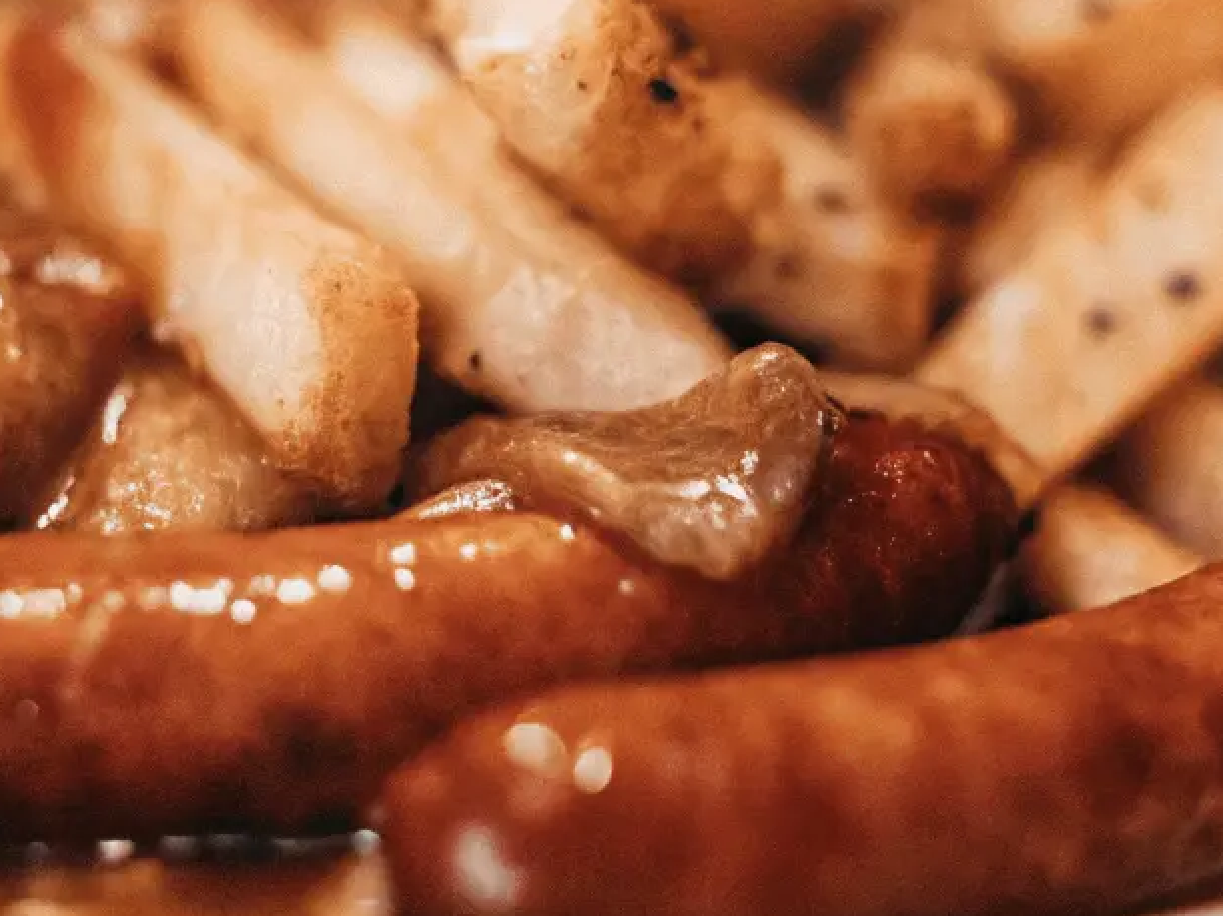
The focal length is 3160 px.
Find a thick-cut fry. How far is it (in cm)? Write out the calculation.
Location: (433, 228)
Endpoints: (176, 14), (647, 404)
Span in pixels = √((647 − 176)² + (404 − 14)²) = 612 px
Physical span ≈ 5.5 cm
Distance = focal length × physical span / span in pixels = 3160 × 5.5 / 612 = 28.4 cm
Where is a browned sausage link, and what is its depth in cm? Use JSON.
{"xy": [272, 645], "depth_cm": 24.7}
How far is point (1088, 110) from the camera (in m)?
0.34
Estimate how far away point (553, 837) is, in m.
0.23
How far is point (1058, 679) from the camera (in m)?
0.24
